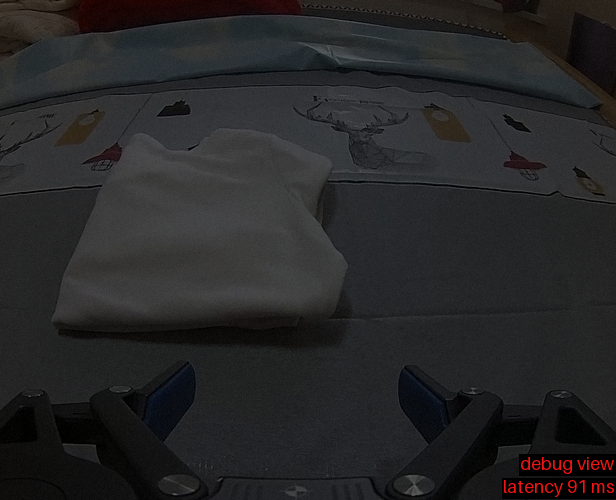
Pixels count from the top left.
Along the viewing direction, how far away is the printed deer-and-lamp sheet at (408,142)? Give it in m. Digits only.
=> 0.556
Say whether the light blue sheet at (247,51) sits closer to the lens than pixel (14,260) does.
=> no
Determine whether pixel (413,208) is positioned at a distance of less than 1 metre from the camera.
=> yes
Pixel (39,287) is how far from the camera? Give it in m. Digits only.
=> 0.334
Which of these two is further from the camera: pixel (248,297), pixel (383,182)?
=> pixel (383,182)
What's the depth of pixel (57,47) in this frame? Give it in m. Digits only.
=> 0.761
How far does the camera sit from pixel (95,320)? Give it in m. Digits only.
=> 0.287
